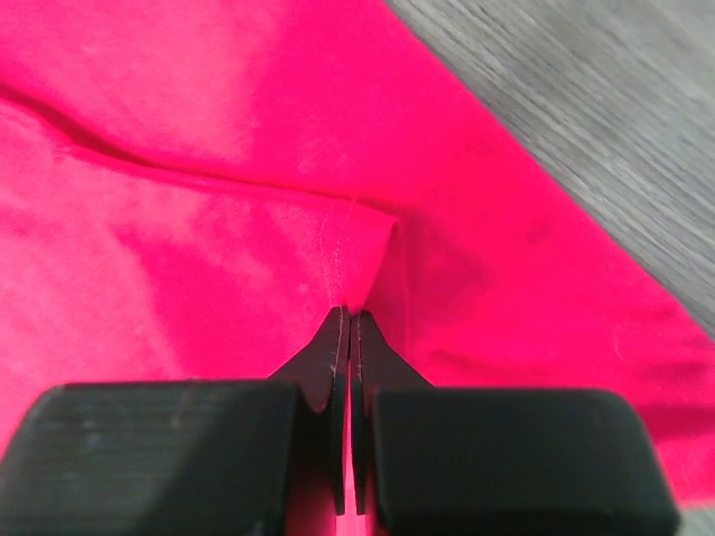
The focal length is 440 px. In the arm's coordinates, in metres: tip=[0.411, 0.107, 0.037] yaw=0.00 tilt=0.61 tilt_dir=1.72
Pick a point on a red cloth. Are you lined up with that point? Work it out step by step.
Red cloth: pixel (227, 170)
Where the gripper would land, going straight down: (355, 307)
Offset right in the image ≈ -0.046 m
Offset up in the image ≈ 0.049 m
Image right, in the arm's axes = (cos(yaw), sin(yaw)) = (cos(0.00), sin(0.00)) = (1.000, 0.000)
Image up, in the arm's axes = (-sin(yaw), cos(yaw)) = (0.000, 1.000)
Move = offset right × image right + offset up × image up = -0.046 × (1.000, 0.000) + 0.049 × (0.000, 1.000) = (-0.046, 0.049) m
New position = tip + move = (0.411, 0.107) + (-0.046, 0.049) = (0.365, 0.156) m
Distance to move = √((-0.046)² + 0.049²) = 0.067 m
Lined up (within 0.02 m)? 0.067 ≥ 0.02, so no
